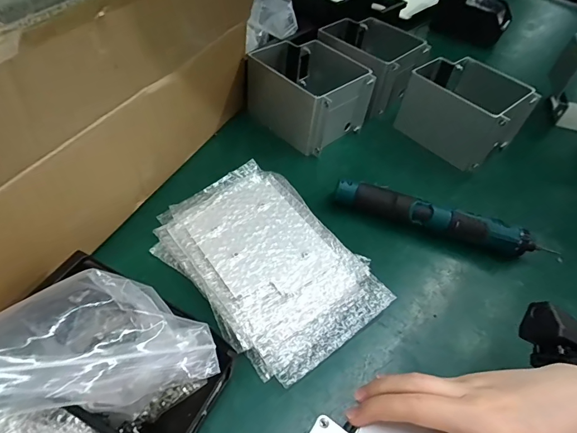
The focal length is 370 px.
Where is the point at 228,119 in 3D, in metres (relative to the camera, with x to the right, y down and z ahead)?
(-0.097, -0.158, 0.610)

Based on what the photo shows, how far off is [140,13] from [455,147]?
48.8 centimetres

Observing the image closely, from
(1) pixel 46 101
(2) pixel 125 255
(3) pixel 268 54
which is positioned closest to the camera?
(1) pixel 46 101

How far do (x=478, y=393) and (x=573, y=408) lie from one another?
0.051 metres

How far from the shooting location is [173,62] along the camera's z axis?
416 mm

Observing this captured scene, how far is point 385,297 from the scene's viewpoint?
0.409 metres

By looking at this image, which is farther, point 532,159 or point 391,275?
point 532,159

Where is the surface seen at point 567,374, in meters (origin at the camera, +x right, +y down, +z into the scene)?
(0.188, 0.106, 0.252)

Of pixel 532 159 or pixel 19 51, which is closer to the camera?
pixel 19 51

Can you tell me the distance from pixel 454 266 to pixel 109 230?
0.420 m

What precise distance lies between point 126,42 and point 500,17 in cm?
95.8

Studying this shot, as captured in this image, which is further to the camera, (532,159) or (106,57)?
(532,159)

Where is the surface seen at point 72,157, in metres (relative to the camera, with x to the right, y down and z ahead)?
(-0.194, -0.053, 0.338)

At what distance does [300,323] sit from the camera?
1.276ft

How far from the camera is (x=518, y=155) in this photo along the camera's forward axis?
835 mm

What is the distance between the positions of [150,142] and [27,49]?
205 millimetres

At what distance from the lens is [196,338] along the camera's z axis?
0.877ft

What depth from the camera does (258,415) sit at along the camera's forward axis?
1.125 feet

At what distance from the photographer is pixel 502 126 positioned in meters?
0.529

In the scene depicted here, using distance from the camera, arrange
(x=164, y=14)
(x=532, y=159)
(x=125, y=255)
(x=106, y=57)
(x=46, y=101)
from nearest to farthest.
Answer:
(x=46, y=101) → (x=106, y=57) → (x=164, y=14) → (x=125, y=255) → (x=532, y=159)

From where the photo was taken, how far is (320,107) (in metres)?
0.522

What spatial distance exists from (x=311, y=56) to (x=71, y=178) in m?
0.464

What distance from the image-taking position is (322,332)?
1.275ft
